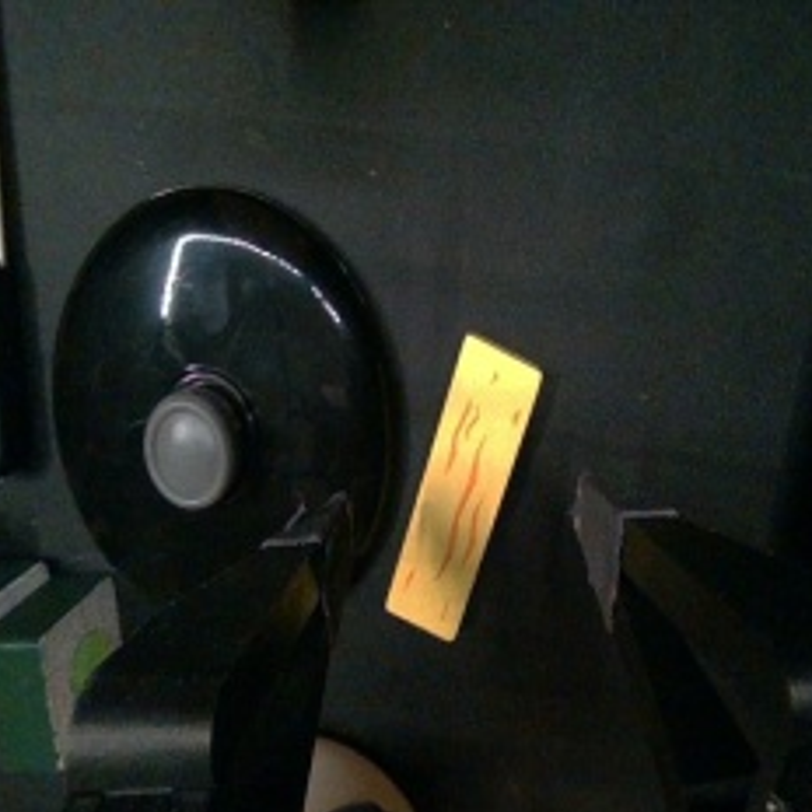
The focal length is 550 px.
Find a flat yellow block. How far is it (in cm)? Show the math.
Position in the image: (470, 439)
Edges: (425, 475), (501, 501)
Apparent size = sqrt((501 - 425)**2 + (501 - 475)**2) = 80 px
True size ~ 2.5 cm
Depth = focal length * true size / apparent size = 550 * 2.5 / 80 = 17.2 cm
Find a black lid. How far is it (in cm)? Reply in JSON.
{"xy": [208, 407], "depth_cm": 15.5}
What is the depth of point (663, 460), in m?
0.182
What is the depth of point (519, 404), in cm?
17.3
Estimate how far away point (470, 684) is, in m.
0.201
